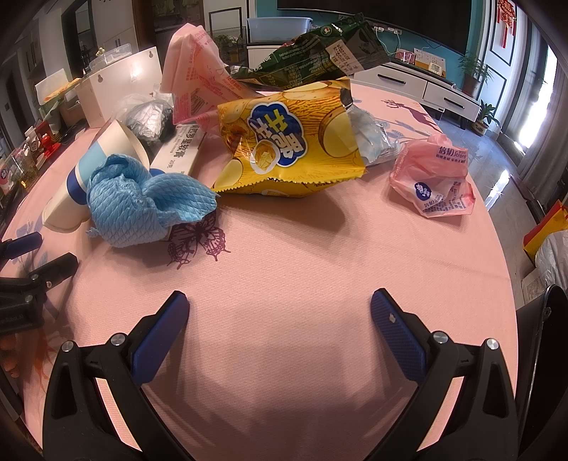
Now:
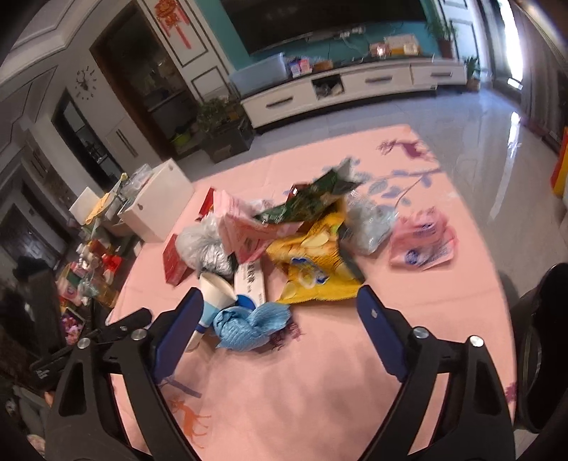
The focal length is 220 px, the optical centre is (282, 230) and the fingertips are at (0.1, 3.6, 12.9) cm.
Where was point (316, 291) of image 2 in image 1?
[274, 175]
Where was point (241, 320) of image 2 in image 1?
[131, 179]
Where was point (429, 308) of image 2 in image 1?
[437, 268]
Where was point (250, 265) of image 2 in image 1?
[187, 139]
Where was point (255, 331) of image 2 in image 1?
[143, 201]
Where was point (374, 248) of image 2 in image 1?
[373, 160]
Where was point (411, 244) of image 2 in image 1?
[428, 169]
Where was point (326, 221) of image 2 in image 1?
[323, 81]
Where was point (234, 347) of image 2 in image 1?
[102, 225]
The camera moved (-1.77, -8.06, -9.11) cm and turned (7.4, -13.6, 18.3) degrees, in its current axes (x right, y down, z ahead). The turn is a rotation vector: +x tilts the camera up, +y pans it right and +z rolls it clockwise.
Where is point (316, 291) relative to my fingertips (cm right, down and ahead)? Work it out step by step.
Match in image 1: (274, 175)
Lens distortion: small
With the camera's turn undone = (274, 175) rotated by (-7.4, 13.6, -18.3) degrees = (313, 201)
Parallax in y = 201 - 291 = -90 px
Pixels from centre = 201 - 230 = -29 px
Depth = (focal length × move down - pixels from centre × move ahead) / parallax = (220 × (-8.06) - (-29) × (-9.11)) / (-90) = (-1773.2 - 264.19) / (-90) = -2037.39 / (-90) = 22.6 cm
Right of the camera ≈ 3.6 cm
Down from the camera ≈ 6.4 cm
Offset = (right, down, depth) - fingertips = (3.6, 6.4, 22.6) - (0.1, 3.6, 12.9) = (3.5, 2.8, 9.7) cm
Between the fingers? no
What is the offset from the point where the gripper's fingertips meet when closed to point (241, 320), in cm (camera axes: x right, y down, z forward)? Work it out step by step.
Match in image 1: (131, 179)
Lens distortion: too large to triangulate
Estimated depth ≈ 20.5 cm
Right of the camera ≈ -4.1 cm
Down from the camera ≈ 9.0 cm
Offset = (right, down, depth) - fingertips = (-4.1, 9.0, 20.5) - (0.1, 3.6, 12.9) = (-4.2, 5.4, 7.6) cm
Between the fingers? no
